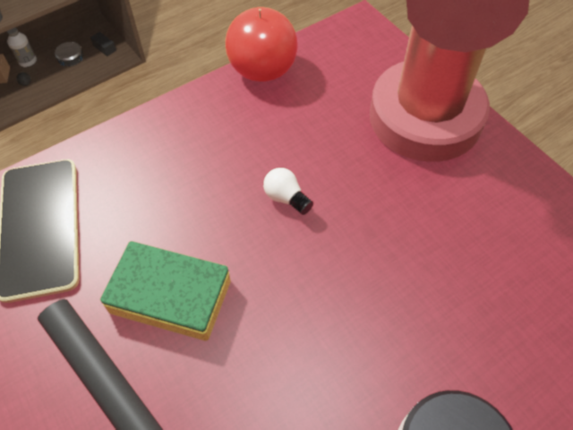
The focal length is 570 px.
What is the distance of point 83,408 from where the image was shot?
451mm

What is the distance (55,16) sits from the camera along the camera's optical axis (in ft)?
6.260

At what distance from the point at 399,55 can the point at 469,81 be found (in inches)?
6.05

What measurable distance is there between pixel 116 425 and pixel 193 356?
0.436ft

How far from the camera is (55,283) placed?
1.640 feet

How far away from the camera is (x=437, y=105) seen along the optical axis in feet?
1.776

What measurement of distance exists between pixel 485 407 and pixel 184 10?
190.6cm

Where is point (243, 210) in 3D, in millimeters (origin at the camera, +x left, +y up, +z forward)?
(41, 5, 549)

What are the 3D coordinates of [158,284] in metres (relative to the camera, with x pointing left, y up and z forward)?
(0.107, -0.058, 0.478)

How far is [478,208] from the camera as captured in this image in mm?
549

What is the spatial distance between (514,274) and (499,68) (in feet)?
5.064

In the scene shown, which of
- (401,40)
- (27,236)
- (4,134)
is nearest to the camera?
(27,236)

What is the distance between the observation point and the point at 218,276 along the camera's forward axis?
48.2 cm

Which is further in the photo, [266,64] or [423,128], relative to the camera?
[266,64]

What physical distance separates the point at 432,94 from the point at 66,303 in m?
0.363

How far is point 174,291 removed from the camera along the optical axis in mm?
474

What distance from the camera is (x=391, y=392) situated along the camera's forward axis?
0.457 metres

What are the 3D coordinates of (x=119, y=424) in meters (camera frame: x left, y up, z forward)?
(0.100, -0.125, 0.341)

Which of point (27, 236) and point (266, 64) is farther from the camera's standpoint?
point (266, 64)

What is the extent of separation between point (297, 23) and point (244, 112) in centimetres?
149.0

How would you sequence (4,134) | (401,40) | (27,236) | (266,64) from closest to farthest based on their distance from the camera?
(27,236) → (266,64) → (401,40) → (4,134)

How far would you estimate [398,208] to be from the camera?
0.550 m

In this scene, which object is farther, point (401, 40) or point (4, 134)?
point (4, 134)
